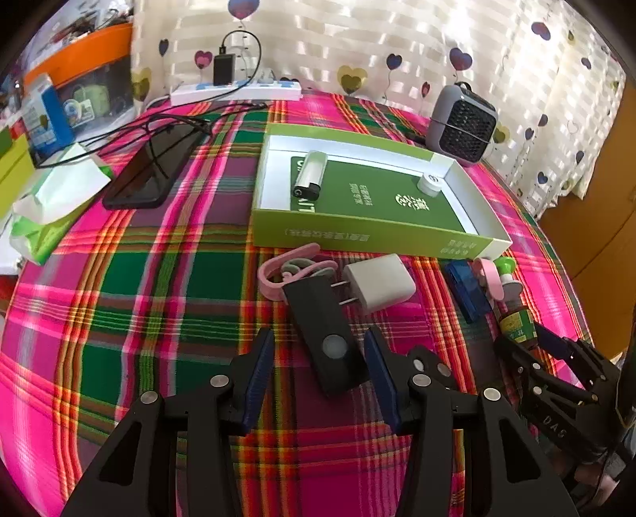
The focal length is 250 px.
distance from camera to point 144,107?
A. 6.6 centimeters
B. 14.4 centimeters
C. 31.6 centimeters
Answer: C. 31.6 centimeters
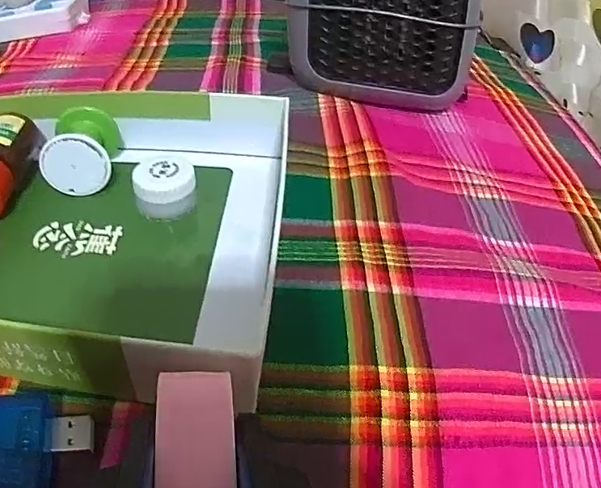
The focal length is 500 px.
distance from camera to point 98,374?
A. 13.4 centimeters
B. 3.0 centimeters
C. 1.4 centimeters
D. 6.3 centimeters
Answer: A. 13.4 centimeters
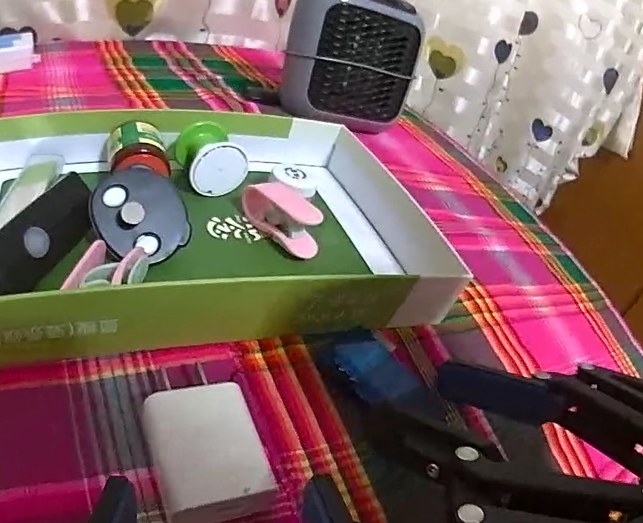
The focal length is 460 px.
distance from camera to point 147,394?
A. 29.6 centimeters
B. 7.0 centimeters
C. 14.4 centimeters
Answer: C. 14.4 centimeters
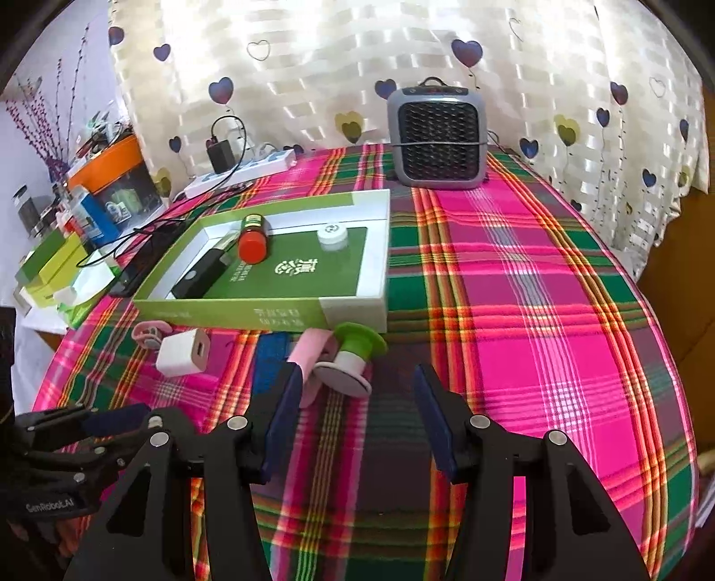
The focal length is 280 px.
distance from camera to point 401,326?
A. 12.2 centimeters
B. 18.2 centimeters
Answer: B. 18.2 centimeters
